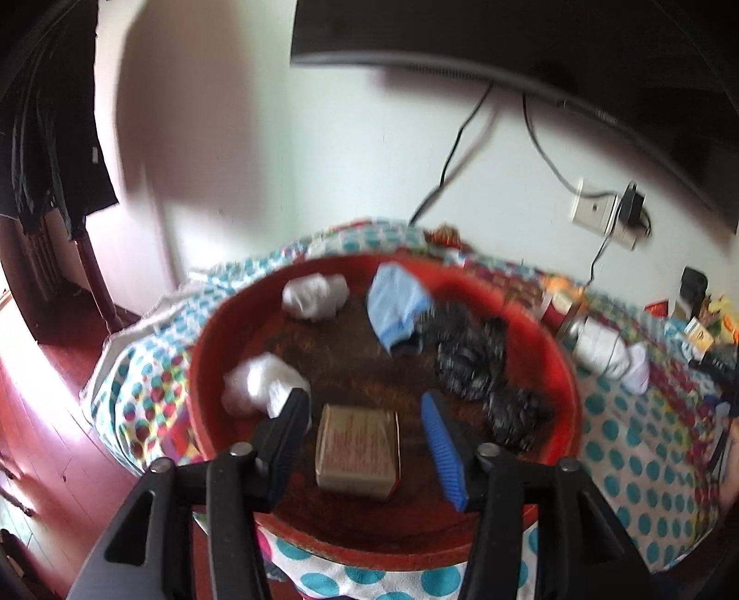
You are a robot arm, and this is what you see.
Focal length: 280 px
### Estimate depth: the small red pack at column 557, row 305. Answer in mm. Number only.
285

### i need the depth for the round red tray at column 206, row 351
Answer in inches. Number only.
7.8

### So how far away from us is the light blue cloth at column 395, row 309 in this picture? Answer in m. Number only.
0.278

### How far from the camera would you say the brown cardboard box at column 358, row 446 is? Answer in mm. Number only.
143

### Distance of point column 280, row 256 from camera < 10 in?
no

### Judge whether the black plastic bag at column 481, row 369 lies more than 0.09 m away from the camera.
yes

